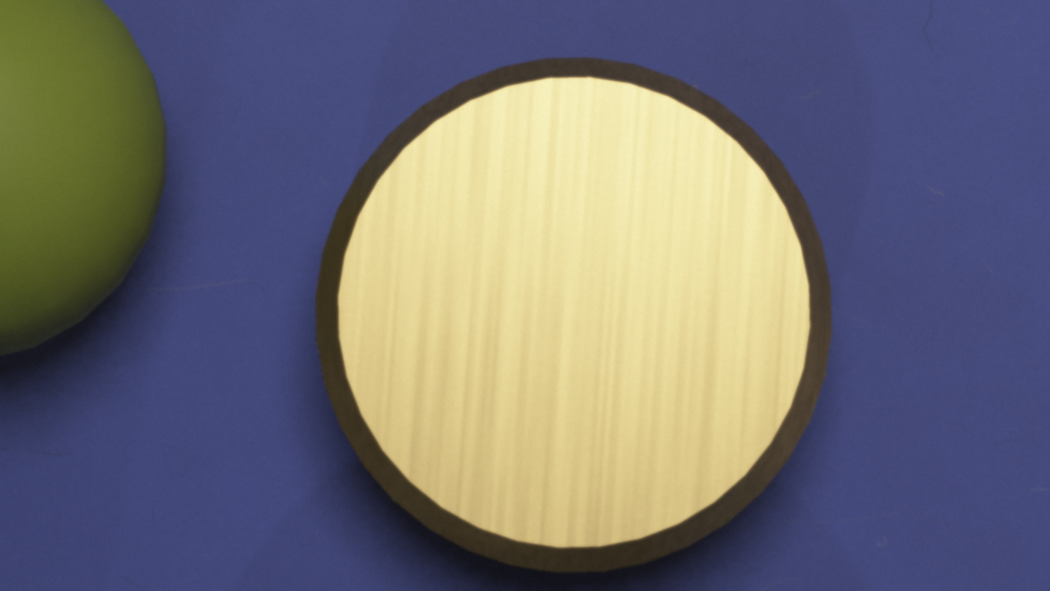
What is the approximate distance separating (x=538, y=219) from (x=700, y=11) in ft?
0.198

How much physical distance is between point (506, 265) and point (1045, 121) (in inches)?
4.08

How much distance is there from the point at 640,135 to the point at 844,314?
57mm

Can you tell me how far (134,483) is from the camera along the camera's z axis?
0.635m

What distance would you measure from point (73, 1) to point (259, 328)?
74mm

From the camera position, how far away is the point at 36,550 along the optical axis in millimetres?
634

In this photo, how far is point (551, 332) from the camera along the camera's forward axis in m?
0.602

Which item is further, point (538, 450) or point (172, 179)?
point (172, 179)

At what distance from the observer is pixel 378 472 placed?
603 millimetres

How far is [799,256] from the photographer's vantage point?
0.603 meters

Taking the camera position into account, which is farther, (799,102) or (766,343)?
(799,102)

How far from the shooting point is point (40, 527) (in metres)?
0.635

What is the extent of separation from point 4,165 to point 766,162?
0.124 m

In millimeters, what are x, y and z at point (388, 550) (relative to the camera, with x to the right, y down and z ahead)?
(-23, 44, 634)

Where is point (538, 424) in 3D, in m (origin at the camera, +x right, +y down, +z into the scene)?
(0.002, 0.021, 0.601)

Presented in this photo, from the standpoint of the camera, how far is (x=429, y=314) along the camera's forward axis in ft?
1.977

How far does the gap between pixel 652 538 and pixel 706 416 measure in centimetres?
2.2

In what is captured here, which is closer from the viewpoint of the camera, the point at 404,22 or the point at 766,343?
the point at 766,343

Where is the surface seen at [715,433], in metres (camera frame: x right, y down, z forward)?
(0.031, 0.023, 0.601)

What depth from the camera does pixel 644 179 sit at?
1.983 ft

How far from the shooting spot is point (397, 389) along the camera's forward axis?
60.2 centimetres
